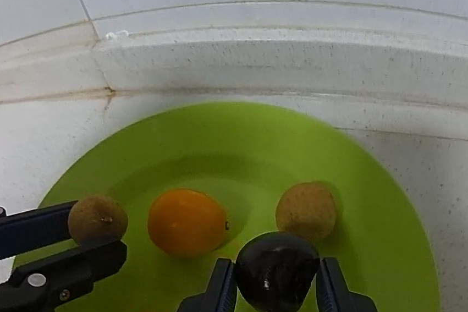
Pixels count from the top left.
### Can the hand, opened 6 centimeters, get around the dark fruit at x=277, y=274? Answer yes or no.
yes

